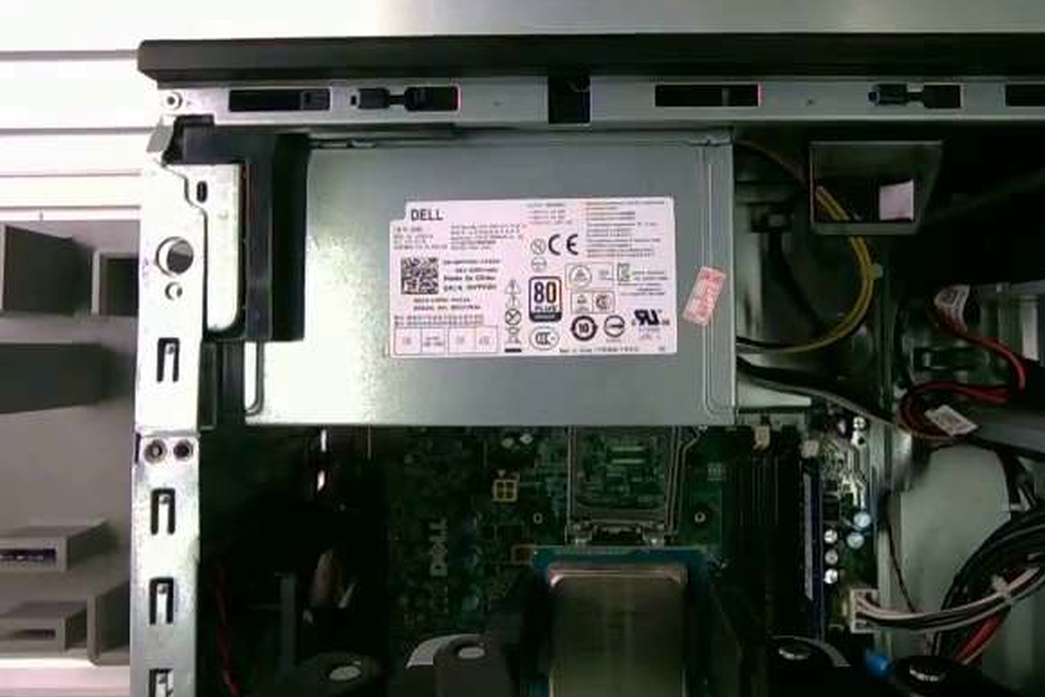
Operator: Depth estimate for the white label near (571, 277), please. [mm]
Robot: Depth: 193mm.
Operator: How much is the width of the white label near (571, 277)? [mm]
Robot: Somewhere near 43mm.
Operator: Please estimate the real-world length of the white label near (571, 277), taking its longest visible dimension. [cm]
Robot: around 7.7cm
